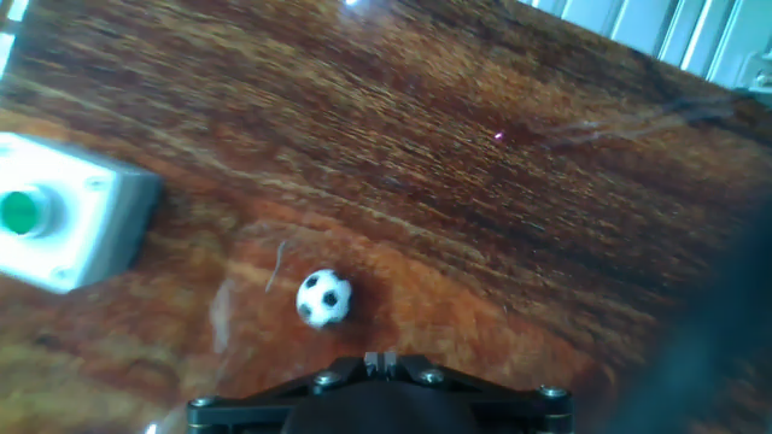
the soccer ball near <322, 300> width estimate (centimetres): 3.3
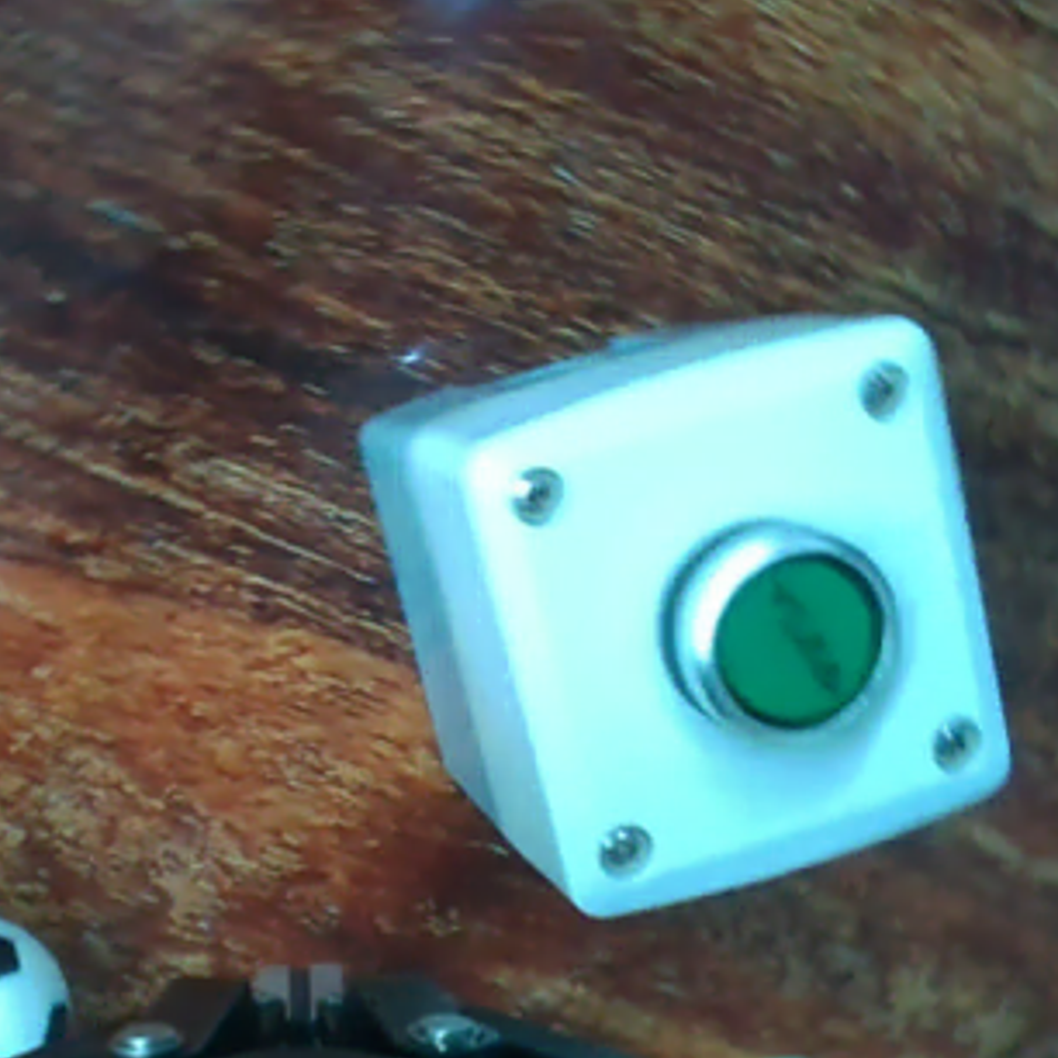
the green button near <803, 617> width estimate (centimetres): 2.3
